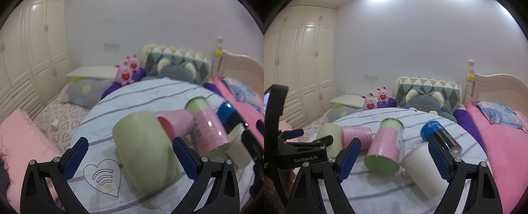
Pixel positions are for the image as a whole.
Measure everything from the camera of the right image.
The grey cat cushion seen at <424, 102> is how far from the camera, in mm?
About 858 mm from the camera.
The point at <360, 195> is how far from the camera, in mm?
About 130 mm from the camera.
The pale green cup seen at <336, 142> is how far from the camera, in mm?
About 184 mm from the camera.
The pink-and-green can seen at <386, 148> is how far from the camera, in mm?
About 168 mm from the camera.
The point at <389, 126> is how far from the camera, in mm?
About 232 mm from the camera.
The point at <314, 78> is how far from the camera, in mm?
About 1318 mm from the camera.
